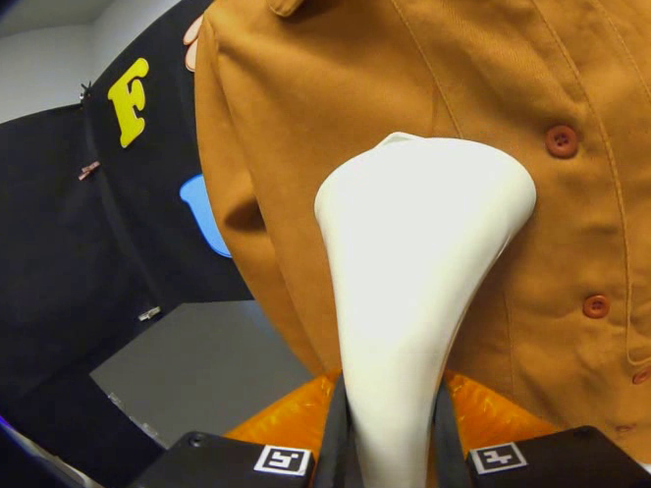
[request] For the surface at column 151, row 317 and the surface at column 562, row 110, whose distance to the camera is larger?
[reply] The surface at column 151, row 317, by depth.
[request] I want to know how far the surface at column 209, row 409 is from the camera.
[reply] Depth: 314 mm.
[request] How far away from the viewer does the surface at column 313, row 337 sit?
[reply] 225 mm from the camera.
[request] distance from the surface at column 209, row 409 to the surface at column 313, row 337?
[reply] Looks like 217 mm.
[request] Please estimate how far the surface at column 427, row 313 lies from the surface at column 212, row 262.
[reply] ~1019 mm
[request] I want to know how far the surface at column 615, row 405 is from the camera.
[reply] Its depth is about 119 mm.
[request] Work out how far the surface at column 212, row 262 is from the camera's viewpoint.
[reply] The camera is 1038 mm from the surface at column 212, row 262.
